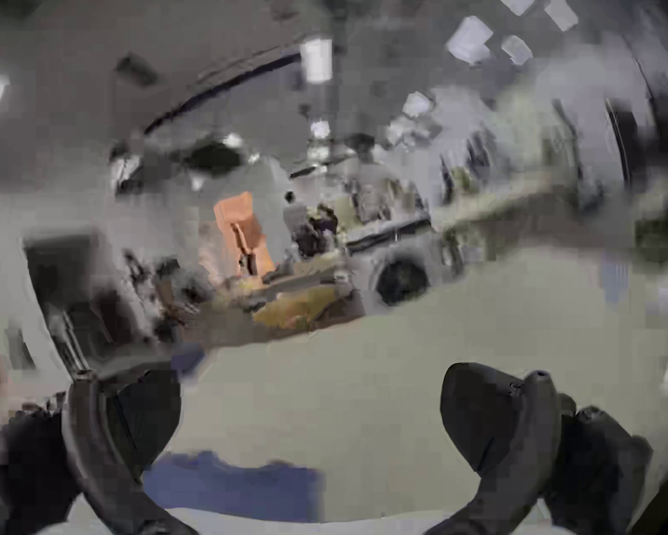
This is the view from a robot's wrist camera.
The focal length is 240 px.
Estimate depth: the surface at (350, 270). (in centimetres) 146.8 cm
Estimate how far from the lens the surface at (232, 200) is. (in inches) 235.4 in
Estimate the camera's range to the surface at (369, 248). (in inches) 56.7 in
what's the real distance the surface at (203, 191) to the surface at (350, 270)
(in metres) 6.113 m
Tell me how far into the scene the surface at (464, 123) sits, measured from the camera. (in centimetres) 525.7 cm
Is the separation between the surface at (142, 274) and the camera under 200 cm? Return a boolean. false
